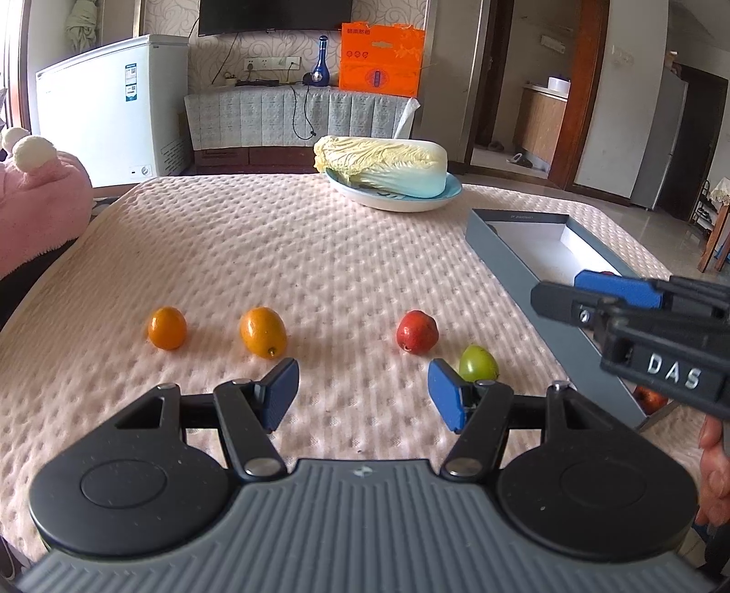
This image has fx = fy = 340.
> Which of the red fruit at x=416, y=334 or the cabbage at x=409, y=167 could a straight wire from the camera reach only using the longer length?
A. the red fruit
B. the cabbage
B.
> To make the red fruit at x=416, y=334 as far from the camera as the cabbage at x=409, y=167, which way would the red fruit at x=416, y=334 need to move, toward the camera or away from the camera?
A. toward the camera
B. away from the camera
B.
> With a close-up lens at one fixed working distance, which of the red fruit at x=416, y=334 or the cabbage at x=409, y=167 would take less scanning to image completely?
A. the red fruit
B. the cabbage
A.
